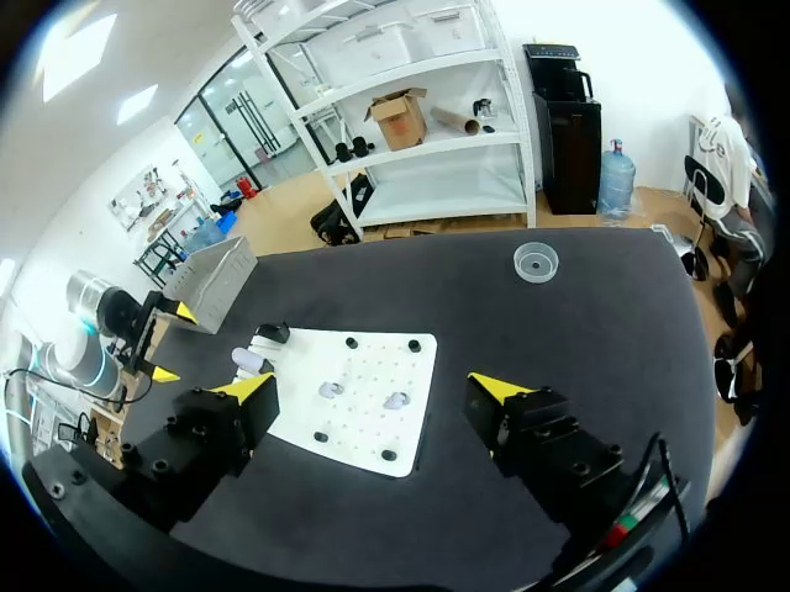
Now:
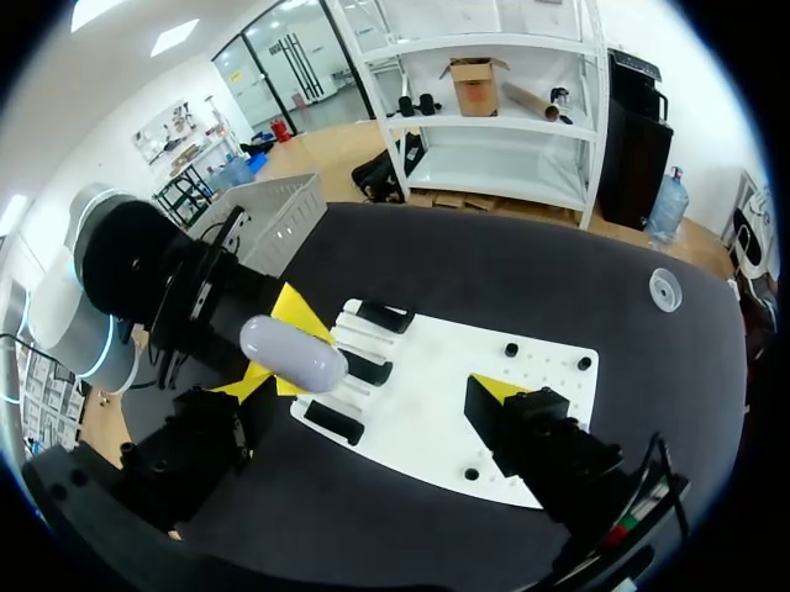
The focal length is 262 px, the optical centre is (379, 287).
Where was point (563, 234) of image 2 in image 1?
[423, 243]
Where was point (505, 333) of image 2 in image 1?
[352, 333]
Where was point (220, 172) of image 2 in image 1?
[193, 234]
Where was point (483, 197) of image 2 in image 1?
[429, 222]
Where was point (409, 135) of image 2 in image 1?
[359, 176]
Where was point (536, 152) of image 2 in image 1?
[475, 166]
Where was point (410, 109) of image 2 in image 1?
[347, 153]
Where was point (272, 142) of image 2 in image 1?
[240, 200]
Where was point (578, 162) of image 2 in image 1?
[518, 166]
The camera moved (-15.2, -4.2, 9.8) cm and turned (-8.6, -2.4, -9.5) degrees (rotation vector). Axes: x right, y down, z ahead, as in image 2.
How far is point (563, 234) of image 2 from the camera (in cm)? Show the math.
In image 1: (423, 243)
Lens distortion: too large to triangulate
Estimated depth ≈ 28.8 cm
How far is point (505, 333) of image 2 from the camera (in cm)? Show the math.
In image 1: (352, 333)
Lens distortion: too large to triangulate
Estimated depth ≈ 23.8 cm
